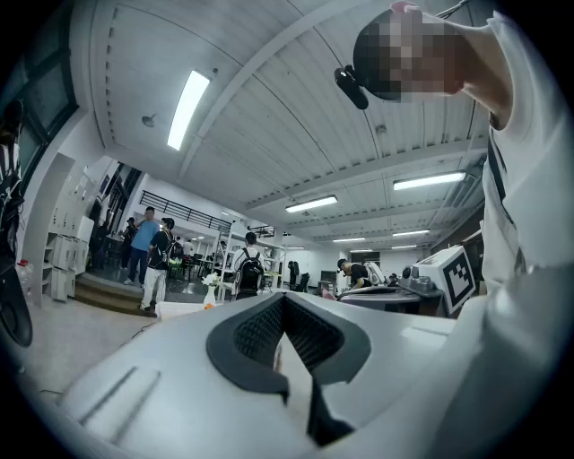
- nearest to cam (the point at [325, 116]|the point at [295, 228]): The point at [325, 116]
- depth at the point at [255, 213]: 14 feet
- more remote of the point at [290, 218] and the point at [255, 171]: The point at [290, 218]
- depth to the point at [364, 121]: 4 feet
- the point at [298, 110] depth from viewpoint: 4 feet
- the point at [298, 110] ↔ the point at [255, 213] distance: 11 feet
